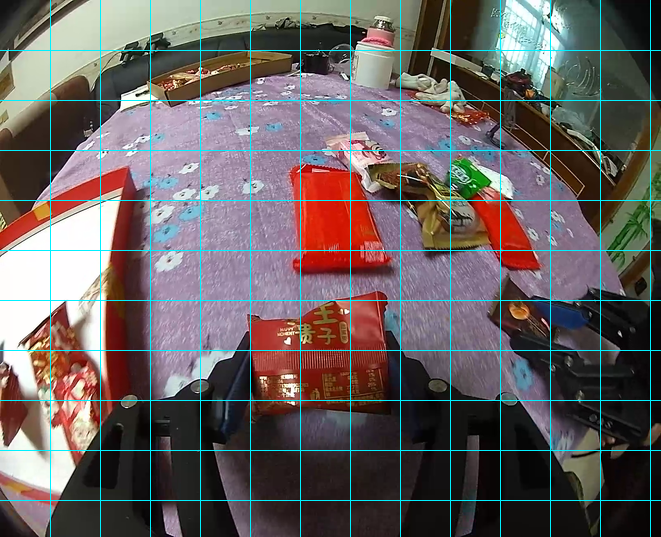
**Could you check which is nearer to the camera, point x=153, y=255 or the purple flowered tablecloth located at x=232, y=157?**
point x=153, y=255

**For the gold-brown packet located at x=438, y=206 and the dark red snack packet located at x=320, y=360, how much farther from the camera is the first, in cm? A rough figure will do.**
7 cm

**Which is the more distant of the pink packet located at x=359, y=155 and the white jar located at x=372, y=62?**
the white jar

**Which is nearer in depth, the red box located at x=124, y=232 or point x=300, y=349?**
point x=300, y=349

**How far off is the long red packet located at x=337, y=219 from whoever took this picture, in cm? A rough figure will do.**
17 cm

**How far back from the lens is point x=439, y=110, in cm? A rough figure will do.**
40 cm

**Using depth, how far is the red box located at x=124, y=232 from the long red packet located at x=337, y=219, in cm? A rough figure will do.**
16 cm

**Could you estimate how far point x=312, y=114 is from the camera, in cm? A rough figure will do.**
30 cm

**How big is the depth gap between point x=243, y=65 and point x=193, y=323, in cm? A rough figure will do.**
27 cm

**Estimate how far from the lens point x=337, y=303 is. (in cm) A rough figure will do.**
11 cm

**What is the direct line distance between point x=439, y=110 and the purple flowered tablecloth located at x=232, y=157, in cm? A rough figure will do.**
43 cm

